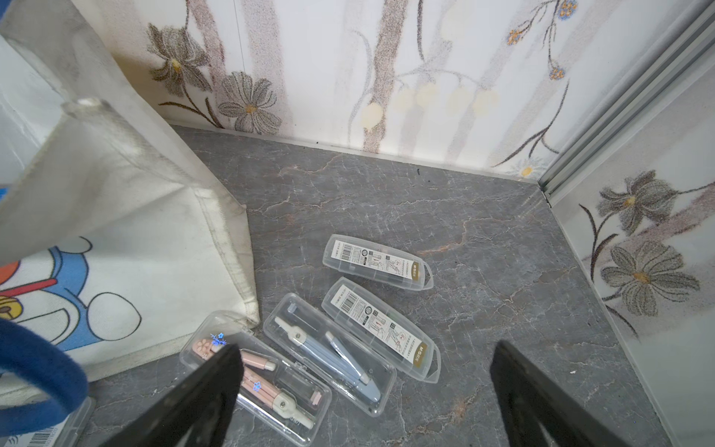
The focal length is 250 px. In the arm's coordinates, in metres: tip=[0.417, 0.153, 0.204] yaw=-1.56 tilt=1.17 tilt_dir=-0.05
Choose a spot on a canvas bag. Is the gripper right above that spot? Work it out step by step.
Canvas bag: pixel (125, 227)
Spot straight below the gripper: (333, 412)
Error right in the image ≈ -0.139 m
Error up in the image ≈ 0.068 m
Image right, in the arm's axes = (cos(yaw), sin(yaw)) = (cos(-1.56), sin(-1.56)) = (0.011, -1.000)
Image up, in the arm's axes = (-sin(yaw), cos(yaw)) = (1.000, 0.011)
Move = error right × image right + error up × image up = -0.139 × (0.011, -1.000) + 0.068 × (1.000, 0.011) = (0.066, 0.140) m
Goal = tip + move = (0.417, 0.153) + (0.066, 0.140) = (0.483, 0.293) m
Distance to move = √(0.066² + 0.140²) = 0.155 m
Lined up (within 0.02 m)? 0.155 ≥ 0.02, so no
